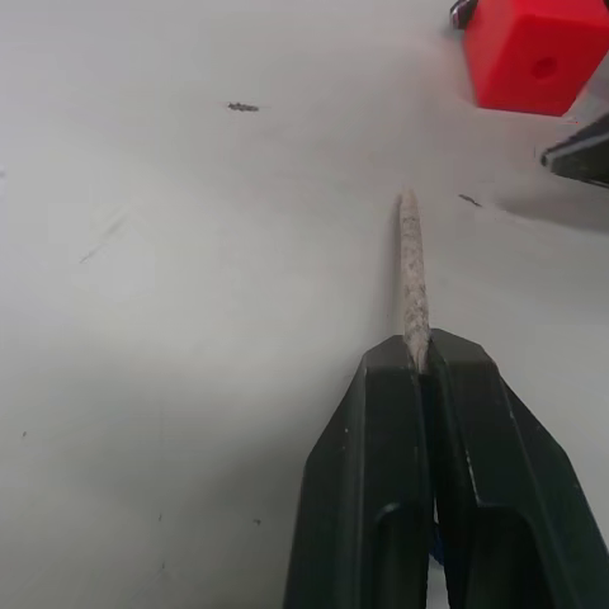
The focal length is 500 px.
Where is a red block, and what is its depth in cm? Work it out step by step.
Position in the image: (534, 51)
Endpoints: (467, 57), (603, 57)
Span in pixels = 603 - 467 = 136 px
Actual span: about 4.1 cm
Distance = focal length * actual span / span in pixels = 500 * 4.1 / 136 = 15.1 cm
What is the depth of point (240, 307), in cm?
10.6
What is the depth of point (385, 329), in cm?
10.8
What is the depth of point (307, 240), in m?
0.116
